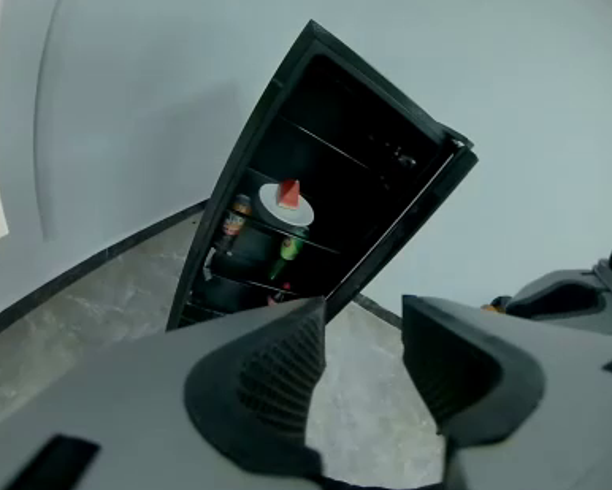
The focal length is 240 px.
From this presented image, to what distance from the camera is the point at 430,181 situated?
432 mm

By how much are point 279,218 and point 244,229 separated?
301 mm

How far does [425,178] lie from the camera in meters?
0.440

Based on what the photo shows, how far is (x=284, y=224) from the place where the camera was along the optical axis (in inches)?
23.46

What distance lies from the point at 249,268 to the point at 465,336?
891 millimetres

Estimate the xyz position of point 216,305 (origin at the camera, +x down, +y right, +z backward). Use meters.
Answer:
(0.230, -0.336, -0.933)

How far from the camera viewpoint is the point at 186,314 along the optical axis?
0.842 m

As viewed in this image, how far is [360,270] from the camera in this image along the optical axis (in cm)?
58.2

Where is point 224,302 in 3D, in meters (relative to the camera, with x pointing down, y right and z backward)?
(0.217, -0.306, -0.933)

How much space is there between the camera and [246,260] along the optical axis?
94.0 cm

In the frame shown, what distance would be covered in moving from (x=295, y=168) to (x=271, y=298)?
0.442 meters

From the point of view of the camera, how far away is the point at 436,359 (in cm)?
8.7

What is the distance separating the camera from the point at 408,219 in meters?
0.487

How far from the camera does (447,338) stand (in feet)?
0.258

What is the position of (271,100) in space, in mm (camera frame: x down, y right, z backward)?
(-221, -63, -337)
